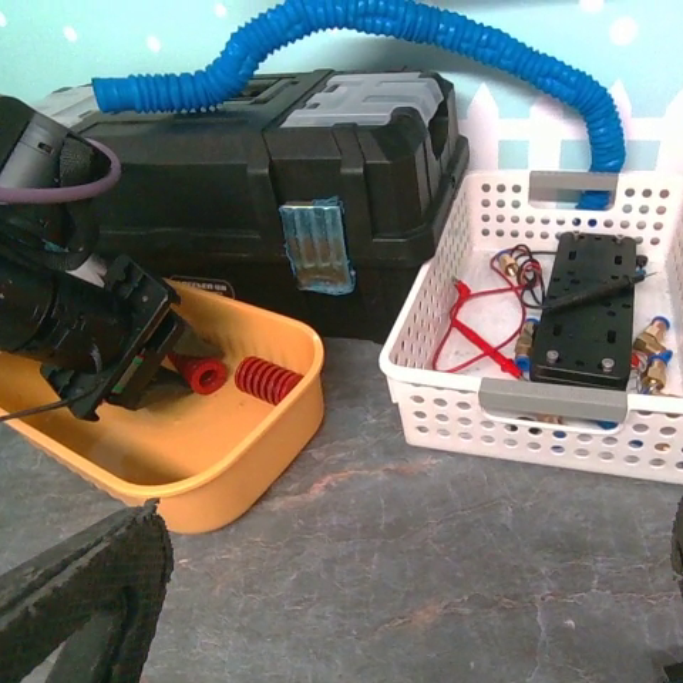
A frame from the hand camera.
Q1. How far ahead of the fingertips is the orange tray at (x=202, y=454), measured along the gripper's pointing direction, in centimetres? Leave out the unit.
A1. 24.7

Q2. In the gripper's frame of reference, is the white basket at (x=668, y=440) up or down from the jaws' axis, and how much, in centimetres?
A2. down 12.0

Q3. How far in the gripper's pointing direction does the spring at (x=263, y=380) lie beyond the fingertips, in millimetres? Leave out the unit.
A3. 287

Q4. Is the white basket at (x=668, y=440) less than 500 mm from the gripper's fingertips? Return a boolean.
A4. true

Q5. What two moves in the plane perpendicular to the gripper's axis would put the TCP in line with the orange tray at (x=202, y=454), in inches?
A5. left 5.9 and down 7.2

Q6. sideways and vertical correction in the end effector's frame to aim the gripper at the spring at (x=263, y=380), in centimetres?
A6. left 10.9 and down 14.4

